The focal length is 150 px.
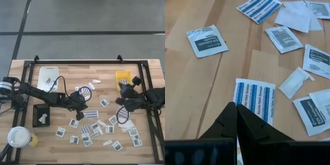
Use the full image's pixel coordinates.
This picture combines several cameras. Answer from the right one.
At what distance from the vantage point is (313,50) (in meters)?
0.280

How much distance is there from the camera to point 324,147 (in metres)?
0.039

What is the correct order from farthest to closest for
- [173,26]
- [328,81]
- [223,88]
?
[328,81] → [173,26] → [223,88]

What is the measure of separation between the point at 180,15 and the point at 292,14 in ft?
0.718

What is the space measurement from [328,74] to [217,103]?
0.615ft

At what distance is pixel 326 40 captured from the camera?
0.304 meters

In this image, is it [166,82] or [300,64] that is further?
[300,64]

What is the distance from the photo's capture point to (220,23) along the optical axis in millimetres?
250

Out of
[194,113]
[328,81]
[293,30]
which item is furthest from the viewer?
[293,30]

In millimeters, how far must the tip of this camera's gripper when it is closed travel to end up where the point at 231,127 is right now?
40

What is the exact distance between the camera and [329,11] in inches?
14.03

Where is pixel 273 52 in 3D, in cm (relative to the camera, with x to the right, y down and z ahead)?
(4.0, -4.9, 25.0)

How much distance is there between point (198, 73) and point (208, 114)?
57 mm

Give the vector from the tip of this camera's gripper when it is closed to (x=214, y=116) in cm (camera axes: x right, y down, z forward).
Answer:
(-3.2, 2.0, 6.2)

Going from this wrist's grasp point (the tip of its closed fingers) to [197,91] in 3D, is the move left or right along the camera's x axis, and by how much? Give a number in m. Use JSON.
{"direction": "left", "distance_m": 0.055}

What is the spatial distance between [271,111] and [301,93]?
0.059 meters

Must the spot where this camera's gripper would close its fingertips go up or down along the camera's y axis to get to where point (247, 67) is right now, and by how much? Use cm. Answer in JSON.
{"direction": "up", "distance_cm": 4.2}

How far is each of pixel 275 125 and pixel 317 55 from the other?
15.7cm

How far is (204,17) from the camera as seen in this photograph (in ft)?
0.808

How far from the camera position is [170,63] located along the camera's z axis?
187 millimetres

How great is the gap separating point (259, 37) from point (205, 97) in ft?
0.465

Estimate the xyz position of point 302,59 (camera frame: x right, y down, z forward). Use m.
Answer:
(0.089, -0.038, 0.262)

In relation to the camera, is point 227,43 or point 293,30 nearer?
point 227,43

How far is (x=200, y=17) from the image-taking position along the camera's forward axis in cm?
24.3

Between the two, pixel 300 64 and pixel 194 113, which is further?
pixel 300 64

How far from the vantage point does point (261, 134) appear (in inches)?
2.55

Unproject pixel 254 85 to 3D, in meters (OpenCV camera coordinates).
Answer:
(0.009, 0.005, 0.209)
